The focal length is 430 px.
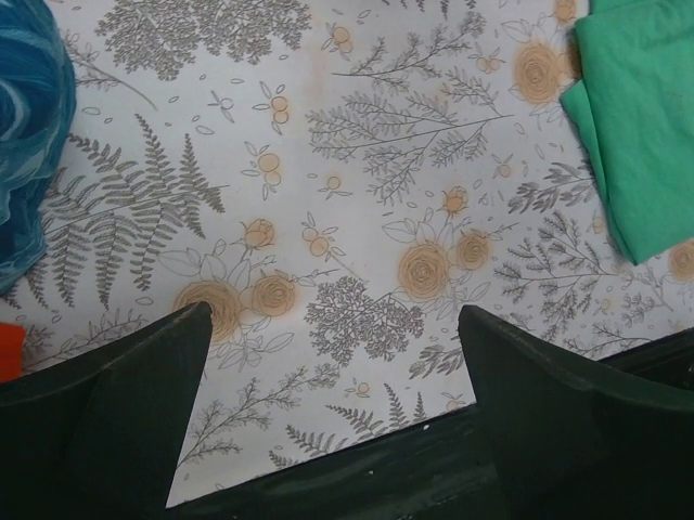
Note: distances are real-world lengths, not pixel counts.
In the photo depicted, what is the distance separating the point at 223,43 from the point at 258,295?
0.15 meters

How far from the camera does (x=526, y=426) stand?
0.10 m

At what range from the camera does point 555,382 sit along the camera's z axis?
0.09 m

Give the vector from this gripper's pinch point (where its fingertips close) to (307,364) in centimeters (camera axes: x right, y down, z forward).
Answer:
(-1.9, 4.8, 12.9)

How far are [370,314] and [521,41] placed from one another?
0.746 ft

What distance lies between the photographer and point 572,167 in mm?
330

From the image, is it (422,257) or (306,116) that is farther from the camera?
(422,257)

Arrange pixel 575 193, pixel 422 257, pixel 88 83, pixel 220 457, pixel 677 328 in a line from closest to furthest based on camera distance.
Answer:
pixel 88 83 < pixel 220 457 < pixel 422 257 < pixel 575 193 < pixel 677 328

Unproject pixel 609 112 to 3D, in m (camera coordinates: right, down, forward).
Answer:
(0.205, -0.115, 0.317)

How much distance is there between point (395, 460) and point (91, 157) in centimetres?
27.8

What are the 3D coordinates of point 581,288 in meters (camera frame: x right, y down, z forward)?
(0.198, 0.020, 0.343)

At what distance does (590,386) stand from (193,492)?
26.0 cm

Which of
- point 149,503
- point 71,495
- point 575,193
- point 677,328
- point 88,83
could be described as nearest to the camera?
point 71,495

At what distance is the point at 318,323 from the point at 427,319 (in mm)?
80

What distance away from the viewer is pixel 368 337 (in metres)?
0.29

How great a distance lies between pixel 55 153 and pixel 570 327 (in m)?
0.37

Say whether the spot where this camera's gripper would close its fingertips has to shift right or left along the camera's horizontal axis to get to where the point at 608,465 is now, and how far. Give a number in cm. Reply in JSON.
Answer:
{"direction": "right", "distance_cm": 4.5}

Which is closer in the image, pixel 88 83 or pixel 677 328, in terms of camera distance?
pixel 88 83

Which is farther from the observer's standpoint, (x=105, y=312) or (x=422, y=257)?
(x=422, y=257)

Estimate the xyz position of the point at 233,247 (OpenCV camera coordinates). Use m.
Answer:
(-0.064, -0.010, 0.259)

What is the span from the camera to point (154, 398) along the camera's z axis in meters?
0.11

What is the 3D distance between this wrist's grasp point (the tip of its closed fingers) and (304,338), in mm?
133

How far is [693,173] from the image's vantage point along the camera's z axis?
0.34 m

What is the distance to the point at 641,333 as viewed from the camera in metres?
0.37

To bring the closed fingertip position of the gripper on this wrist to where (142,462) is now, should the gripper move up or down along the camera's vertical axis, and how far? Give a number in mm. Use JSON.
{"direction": "down", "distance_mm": 29}

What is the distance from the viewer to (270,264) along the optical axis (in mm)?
267

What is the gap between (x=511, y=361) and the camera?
0.11 m
